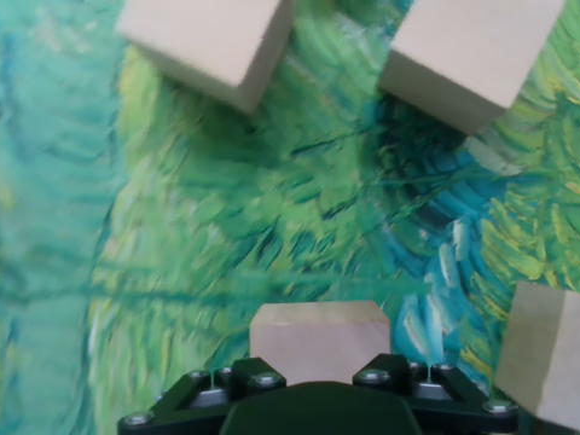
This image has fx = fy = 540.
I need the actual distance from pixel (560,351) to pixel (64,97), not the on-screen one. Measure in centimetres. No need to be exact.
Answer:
28 centimetres
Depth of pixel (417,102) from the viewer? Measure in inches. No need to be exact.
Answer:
11 inches
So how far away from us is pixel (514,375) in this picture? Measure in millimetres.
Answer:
268 millimetres
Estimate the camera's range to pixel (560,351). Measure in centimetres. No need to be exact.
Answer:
23 centimetres
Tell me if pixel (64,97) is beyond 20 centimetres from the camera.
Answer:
Yes
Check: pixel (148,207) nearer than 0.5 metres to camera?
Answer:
Yes
